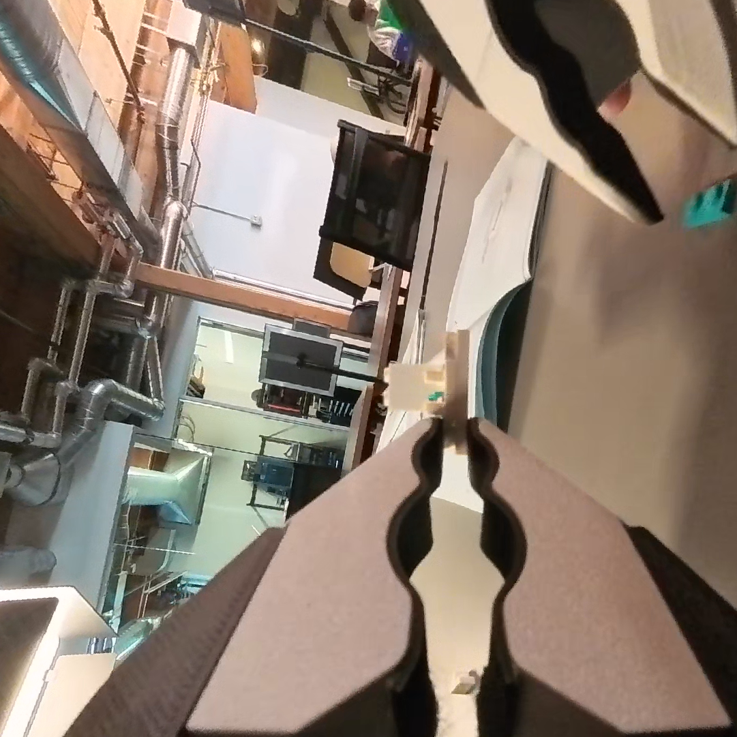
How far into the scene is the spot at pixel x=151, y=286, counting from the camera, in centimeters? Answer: About 551.4 cm.
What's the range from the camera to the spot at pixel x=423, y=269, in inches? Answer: About 29.3 in.
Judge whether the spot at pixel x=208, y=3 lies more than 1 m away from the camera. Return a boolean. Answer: True
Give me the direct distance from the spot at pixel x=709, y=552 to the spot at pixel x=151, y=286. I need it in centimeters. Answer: About 575.9 cm.
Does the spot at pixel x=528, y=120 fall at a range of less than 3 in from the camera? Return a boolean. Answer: False
